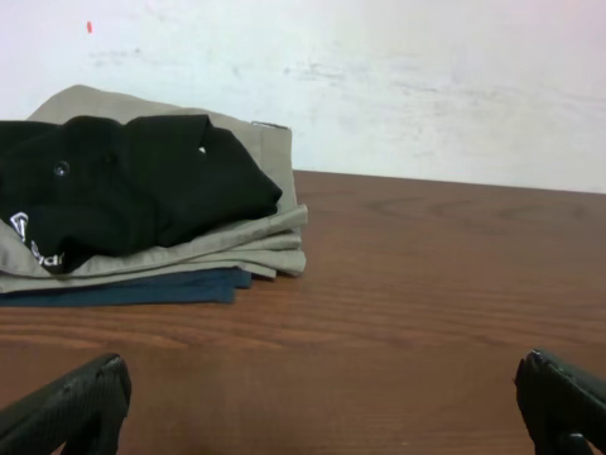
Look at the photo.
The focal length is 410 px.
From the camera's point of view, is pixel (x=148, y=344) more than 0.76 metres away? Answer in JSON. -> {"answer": false}
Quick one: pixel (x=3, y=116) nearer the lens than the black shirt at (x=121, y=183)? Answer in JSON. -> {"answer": false}
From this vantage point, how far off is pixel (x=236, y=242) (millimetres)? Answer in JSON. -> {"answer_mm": 359}
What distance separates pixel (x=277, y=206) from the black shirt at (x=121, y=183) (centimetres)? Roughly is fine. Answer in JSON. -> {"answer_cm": 14}
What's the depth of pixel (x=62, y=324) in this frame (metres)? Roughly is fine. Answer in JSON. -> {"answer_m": 0.32}
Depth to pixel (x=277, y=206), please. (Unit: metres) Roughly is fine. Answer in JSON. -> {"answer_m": 0.41}
